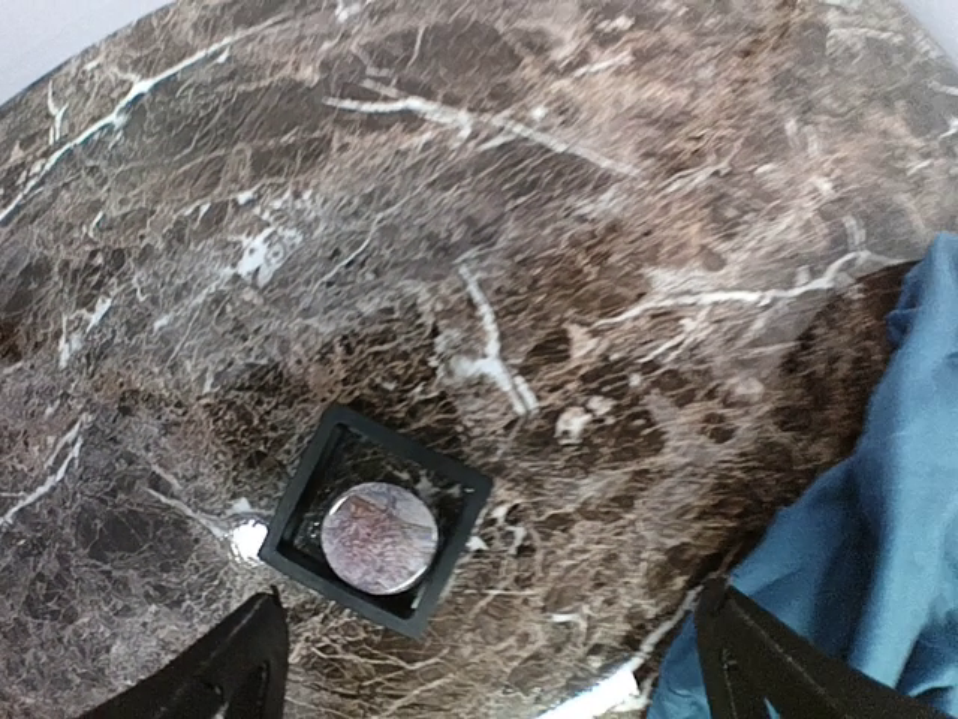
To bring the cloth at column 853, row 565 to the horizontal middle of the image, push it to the left.
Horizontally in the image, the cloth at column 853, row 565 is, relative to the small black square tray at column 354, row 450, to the right.
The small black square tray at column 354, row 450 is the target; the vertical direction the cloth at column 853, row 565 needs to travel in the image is up.
